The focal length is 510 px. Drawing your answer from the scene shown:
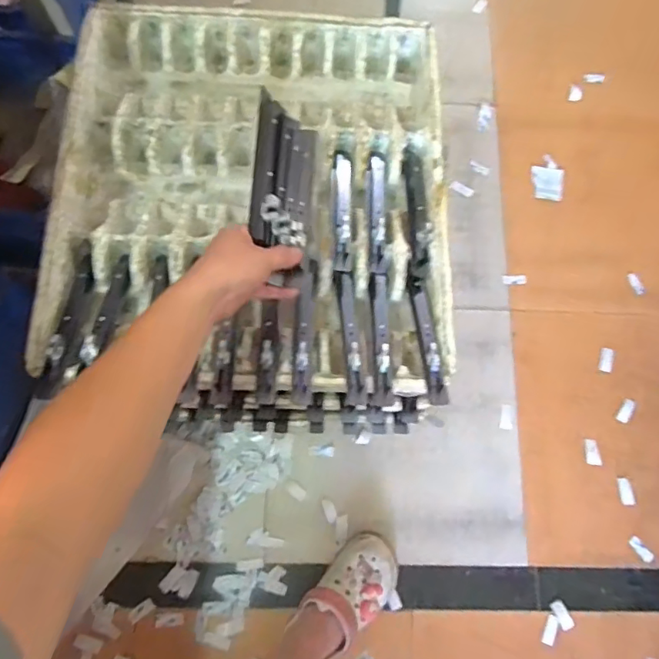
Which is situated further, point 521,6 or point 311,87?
point 521,6

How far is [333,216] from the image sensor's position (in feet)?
2.135

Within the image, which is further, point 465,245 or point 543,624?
point 465,245

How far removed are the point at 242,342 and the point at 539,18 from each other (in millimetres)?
1160

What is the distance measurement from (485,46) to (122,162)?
90.1 centimetres

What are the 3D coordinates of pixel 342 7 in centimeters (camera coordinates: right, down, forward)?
(2.9, -75.3, 117.4)

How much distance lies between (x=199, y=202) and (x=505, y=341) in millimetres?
673

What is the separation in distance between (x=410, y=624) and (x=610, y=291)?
75.9 cm

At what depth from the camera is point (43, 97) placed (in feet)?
2.799

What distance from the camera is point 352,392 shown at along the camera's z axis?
23.07 inches

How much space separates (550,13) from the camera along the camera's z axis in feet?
4.042

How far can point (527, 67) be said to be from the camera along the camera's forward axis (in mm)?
1192

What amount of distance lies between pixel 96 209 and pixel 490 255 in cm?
76.8

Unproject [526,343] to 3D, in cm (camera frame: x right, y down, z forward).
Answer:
(39.9, 2.8, 103.9)

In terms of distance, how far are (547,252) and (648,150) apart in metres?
0.334

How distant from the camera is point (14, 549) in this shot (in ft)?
0.965

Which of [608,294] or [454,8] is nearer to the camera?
[608,294]

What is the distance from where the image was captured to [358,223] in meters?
0.657

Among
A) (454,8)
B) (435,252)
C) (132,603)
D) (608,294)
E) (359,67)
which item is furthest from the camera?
(454,8)

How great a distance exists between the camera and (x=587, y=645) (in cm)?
90.8

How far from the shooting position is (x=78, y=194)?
643 millimetres

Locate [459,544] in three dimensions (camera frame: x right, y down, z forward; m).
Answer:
(0.240, 0.396, 0.953)

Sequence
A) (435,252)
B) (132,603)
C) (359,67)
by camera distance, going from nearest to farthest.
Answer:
(435,252), (359,67), (132,603)
